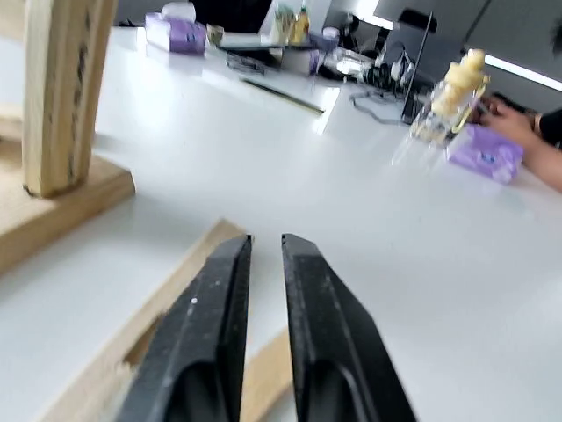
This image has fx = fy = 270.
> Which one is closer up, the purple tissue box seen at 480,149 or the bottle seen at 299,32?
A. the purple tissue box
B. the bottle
A.
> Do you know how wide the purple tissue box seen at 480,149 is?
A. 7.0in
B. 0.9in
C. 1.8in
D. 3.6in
D.
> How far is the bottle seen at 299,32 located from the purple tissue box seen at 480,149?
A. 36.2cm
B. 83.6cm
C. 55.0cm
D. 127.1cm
B.
